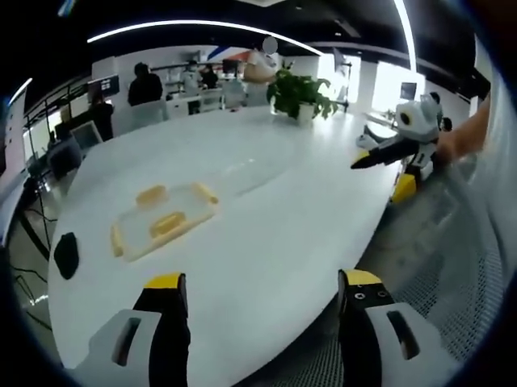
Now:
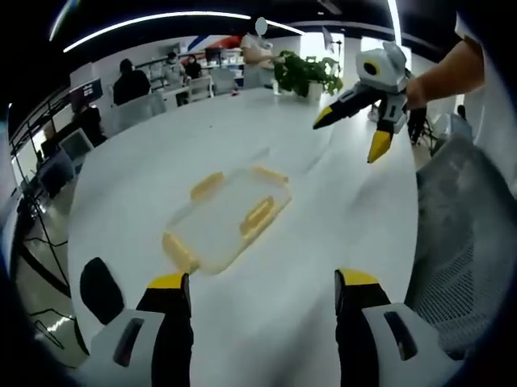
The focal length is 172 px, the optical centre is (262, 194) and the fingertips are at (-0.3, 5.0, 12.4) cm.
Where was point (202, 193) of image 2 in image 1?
[146, 200]
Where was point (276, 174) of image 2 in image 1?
[207, 193]
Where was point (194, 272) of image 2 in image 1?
[120, 256]
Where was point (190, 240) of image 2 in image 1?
[126, 234]
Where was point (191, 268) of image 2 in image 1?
[118, 253]
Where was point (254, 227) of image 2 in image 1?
[163, 233]
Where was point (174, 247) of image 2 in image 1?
[113, 236]
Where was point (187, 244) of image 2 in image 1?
[124, 237]
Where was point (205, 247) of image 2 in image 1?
[132, 240]
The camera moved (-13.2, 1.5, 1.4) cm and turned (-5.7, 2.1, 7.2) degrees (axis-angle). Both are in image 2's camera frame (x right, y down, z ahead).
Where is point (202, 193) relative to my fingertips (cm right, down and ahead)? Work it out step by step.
Same point in image 1: (146, 200)
Lens distortion: too large to triangulate
Depth ≈ 23.8 cm
Right of the camera ≈ -8.7 cm
Down from the camera ≈ -0.2 cm
Offset = (right, down, depth) - fingertips = (-8.7, -0.2, 23.8) - (-0.3, 5.0, 12.4) = (-8.4, -5.2, 11.4) cm
Between the fingers? no
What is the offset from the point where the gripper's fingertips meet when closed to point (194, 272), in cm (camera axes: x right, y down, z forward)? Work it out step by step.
Same point in image 1: (120, 256)
Lens distortion: too large to triangulate
Depth ≈ 16.7 cm
Right of the camera ≈ -7.6 cm
Down from the camera ≈ 8.6 cm
Offset = (right, down, depth) - fingertips = (-7.6, 8.6, 16.7) - (-0.3, 5.0, 12.4) = (-7.3, 3.6, 4.3) cm
Between the fingers? no
